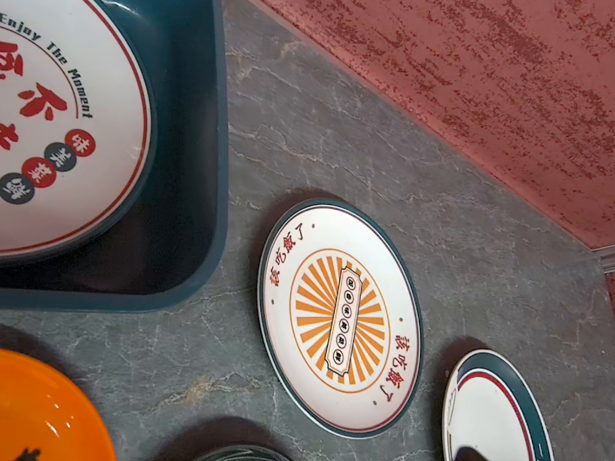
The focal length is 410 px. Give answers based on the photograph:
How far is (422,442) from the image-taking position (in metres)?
0.38

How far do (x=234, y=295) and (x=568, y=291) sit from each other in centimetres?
58.3

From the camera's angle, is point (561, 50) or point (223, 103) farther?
point (561, 50)

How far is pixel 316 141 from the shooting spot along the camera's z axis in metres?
0.41

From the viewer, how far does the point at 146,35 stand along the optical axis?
304 millimetres

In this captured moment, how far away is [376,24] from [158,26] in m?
0.26

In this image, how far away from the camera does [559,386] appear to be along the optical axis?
575 millimetres

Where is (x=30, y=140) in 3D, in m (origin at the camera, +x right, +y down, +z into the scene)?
(-0.165, -0.050, 0.226)

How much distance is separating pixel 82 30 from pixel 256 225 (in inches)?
7.08

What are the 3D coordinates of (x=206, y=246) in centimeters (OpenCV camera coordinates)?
(-5.5, 0.8, 21.7)

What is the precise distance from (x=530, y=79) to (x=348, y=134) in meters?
0.24

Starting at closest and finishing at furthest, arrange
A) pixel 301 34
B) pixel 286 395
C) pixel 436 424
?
pixel 286 395 < pixel 436 424 < pixel 301 34

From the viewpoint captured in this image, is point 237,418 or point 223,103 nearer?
point 223,103

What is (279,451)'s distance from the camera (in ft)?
0.94

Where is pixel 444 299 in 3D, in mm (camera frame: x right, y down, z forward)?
(143, 70, 473)

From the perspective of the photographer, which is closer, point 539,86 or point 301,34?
point 301,34

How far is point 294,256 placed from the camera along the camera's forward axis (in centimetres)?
34.2

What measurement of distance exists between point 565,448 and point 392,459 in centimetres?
30.4

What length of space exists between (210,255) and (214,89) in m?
0.10

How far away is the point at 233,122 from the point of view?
0.35 meters

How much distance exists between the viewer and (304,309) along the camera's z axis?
33.2 centimetres

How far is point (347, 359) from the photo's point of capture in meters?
0.35

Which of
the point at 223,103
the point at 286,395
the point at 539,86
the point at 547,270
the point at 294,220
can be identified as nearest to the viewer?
the point at 223,103
